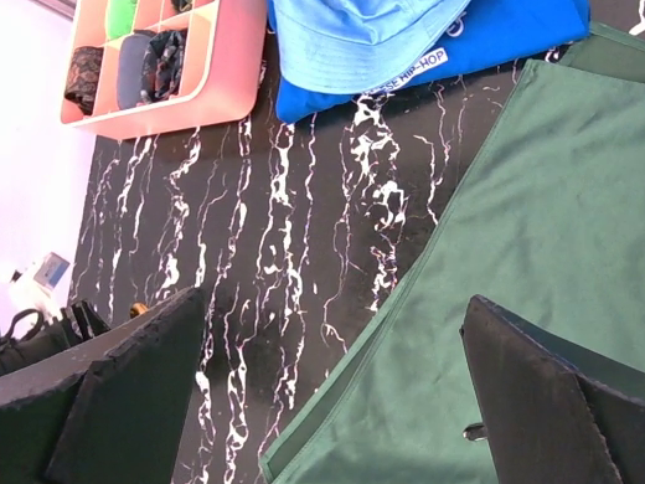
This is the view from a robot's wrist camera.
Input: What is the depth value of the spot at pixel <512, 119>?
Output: ~14.8 inches
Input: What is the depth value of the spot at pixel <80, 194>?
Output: ~30.2 inches
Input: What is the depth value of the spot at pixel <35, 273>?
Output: ~19.8 inches
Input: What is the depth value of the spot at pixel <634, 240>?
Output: ~12.5 inches
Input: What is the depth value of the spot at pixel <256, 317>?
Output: ~19.9 inches
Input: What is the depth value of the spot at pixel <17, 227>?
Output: ~28.5 inches
